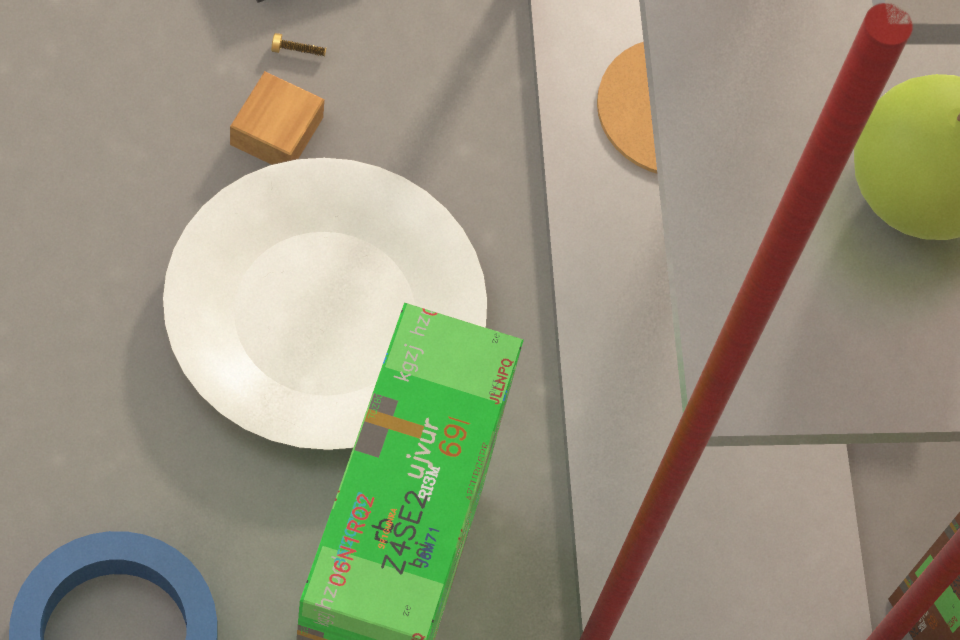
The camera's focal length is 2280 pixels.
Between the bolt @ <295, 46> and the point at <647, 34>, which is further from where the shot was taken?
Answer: the bolt @ <295, 46>
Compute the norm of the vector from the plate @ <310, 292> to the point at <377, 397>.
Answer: about 0.25 metres
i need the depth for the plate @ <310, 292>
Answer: about 1.31 metres
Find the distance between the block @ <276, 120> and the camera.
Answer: about 1.33 metres
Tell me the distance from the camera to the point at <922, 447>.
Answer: about 1.31 metres
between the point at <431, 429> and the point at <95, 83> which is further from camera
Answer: the point at <95, 83>
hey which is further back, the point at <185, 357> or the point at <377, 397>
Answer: the point at <185, 357>
